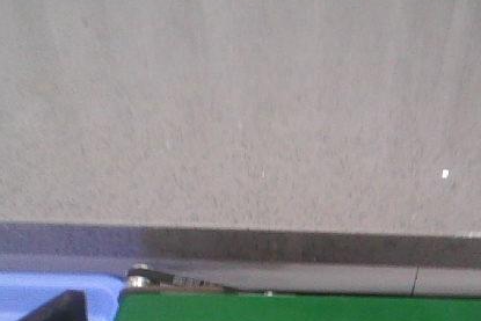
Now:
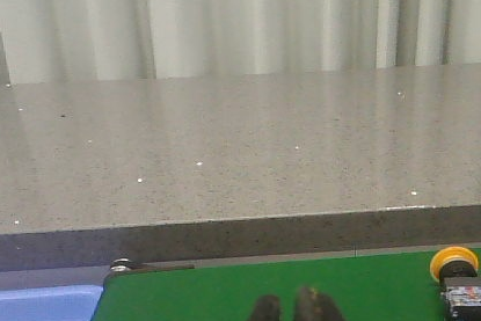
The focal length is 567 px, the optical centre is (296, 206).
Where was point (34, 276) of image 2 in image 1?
[41, 265]
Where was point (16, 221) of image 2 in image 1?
[19, 203]
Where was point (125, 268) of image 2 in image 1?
[144, 280]
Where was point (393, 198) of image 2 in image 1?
[477, 216]
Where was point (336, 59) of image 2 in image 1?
out of view
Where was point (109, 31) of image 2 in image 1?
out of view
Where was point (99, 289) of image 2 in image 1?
[115, 286]
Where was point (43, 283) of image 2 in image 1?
[52, 272]
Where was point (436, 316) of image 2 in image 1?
out of view
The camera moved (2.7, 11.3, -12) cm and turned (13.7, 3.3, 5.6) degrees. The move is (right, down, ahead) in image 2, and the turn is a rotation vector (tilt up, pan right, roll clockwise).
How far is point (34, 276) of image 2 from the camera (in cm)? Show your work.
Same point in image 1: (41, 265)
Lens distortion: small
Corrected for the turn = (41, 265) rotated by (-13.7, -3.3, -5.6) degrees = (-2, 442)
Parallax in y = 442 - 276 = 166 px
Pixels from centre = 442 - 206 = 236 px
Depth = (focal length · move down - pixels from centre · move ahead) / parallax = (567 · 11.3 - 236 · (-12)) / 166 = (6407.1 - (-2832)) / 166 = 9239.1 / 166 = 55.7 cm
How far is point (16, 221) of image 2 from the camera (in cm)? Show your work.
Same point in image 1: (19, 203)
Lens distortion: small
Corrected for the turn = (19, 203) rotated by (-13.7, -3.3, -5.6) degrees = (-25, 374)
Parallax in y = 374 - 221 = 153 px
Pixels from centre = 374 - 206 = 168 px
Depth = (focal length · move down - pixels from centre · move ahead) / parallax = (567 · 11.3 - 168 · (-12)) / 153 = (6407.1 - (-2016)) / 153 = 8423.1 / 153 = 55.1 cm
